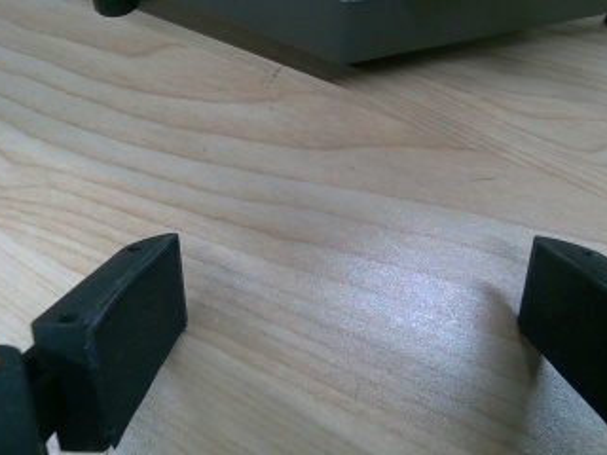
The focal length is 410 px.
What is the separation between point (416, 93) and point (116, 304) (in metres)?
0.157

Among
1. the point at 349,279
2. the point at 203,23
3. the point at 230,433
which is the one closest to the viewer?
the point at 230,433

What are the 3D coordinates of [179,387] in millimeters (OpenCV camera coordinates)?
(-33, 43, 110)

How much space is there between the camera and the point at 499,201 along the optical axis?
154mm

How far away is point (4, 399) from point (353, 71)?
0.581ft

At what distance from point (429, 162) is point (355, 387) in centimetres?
9.2

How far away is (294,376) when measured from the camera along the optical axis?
0.125 meters

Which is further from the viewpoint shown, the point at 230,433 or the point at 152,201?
the point at 152,201

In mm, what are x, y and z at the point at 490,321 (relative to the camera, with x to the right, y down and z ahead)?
(61, 30, 132)

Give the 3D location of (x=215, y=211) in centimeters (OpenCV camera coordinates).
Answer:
(-3.2, -0.6, 15.4)

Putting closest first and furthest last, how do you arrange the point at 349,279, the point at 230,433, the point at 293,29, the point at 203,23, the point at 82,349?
the point at 82,349, the point at 230,433, the point at 349,279, the point at 293,29, the point at 203,23

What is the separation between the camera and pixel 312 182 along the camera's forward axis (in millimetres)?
159

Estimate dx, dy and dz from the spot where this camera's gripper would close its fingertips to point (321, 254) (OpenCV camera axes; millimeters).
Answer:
(-6, 3, 32)

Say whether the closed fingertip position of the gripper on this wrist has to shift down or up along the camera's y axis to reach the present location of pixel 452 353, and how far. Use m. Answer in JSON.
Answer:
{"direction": "down", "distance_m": 0.033}

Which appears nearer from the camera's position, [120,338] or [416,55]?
[120,338]

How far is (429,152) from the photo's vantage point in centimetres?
16.6

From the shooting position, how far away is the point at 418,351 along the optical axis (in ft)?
0.418

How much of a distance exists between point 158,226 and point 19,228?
0.165 feet

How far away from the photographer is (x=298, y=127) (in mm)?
173

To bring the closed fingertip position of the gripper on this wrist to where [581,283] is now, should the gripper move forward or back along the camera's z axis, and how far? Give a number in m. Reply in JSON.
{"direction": "back", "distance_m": 0.034}

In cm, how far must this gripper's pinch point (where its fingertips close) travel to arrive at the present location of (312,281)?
3.1

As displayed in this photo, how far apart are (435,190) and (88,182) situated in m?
0.134

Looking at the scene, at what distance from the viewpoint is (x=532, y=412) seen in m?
0.116

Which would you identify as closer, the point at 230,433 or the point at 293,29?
the point at 230,433

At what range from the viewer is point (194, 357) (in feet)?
0.382

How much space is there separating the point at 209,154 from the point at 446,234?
97 mm

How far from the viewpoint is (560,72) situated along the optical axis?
188mm
